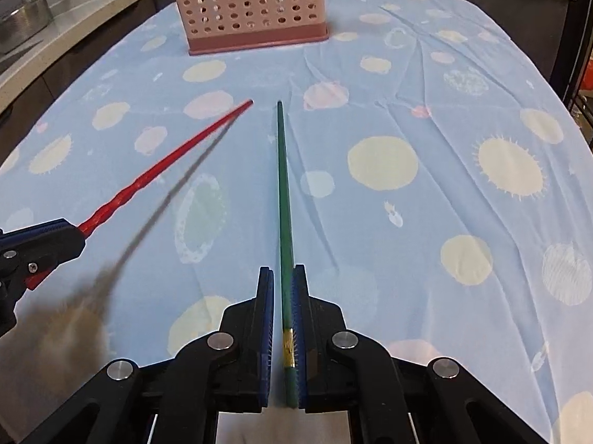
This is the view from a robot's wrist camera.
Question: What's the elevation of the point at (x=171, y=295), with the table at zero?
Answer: 0.0 centimetres

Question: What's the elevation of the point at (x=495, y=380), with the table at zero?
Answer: 0.0 centimetres

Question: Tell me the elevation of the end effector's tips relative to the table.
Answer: 4.1 centimetres

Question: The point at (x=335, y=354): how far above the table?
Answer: 8.0 centimetres

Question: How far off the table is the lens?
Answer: 16.3 centimetres

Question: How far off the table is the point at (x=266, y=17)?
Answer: 3.6 centimetres

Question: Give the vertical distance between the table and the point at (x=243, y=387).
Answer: 8.5 centimetres

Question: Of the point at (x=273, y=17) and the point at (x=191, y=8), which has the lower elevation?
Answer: The point at (x=273, y=17)

